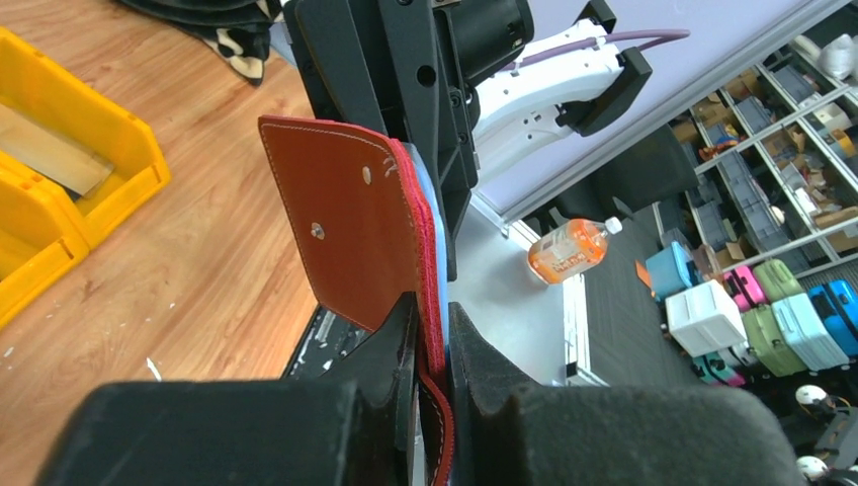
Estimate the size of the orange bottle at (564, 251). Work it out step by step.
Real span ≈ 20.5 cm
Edges: (531, 268), (620, 223)
Span in pixels = sqrt((620 - 531)^2 + (268 - 223)^2) = 100 px
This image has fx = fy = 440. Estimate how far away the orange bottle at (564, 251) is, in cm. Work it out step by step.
Depth = focal length * real span / span in pixels = 440 * 20.5 / 100 = 90.2 cm
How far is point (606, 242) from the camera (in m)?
0.894
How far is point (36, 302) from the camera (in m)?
0.380
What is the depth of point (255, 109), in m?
0.656
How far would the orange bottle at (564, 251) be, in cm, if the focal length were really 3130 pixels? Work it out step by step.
Depth = focal length * real span / span in pixels = 3130 * 20.5 / 100 = 641.6 cm
